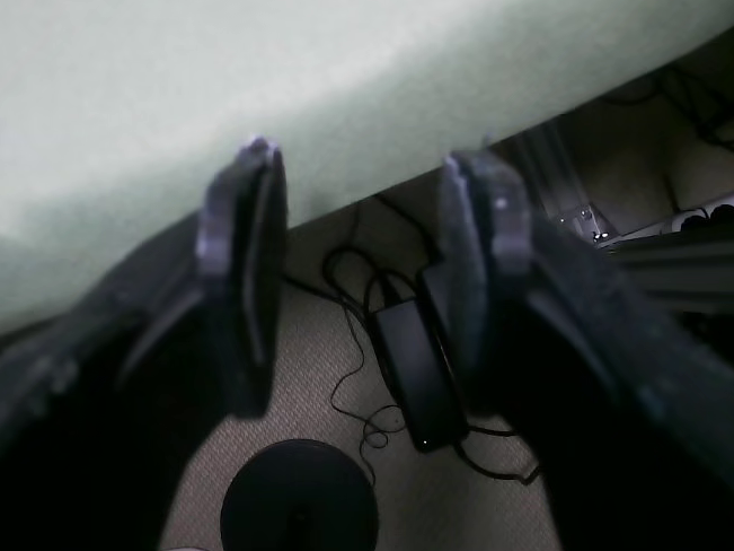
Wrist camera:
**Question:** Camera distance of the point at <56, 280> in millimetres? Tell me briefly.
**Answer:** It's roughly 175 millimeters from the lens.

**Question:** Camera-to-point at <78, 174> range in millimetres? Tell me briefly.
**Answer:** I'd estimate 163 millimeters.

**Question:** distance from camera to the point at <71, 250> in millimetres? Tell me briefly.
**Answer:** It's 170 millimeters away.

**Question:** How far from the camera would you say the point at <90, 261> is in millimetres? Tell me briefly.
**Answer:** The camera is 173 millimeters from the point at <90, 261>.

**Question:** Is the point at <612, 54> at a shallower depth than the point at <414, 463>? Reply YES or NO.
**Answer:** YES

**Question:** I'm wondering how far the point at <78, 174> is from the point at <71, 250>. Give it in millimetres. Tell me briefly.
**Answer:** It comes to 22 millimeters.

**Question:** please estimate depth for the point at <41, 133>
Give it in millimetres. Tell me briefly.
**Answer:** About 164 millimeters from the camera.

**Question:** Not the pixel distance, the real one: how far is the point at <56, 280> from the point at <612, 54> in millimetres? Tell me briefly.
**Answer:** 169 millimeters

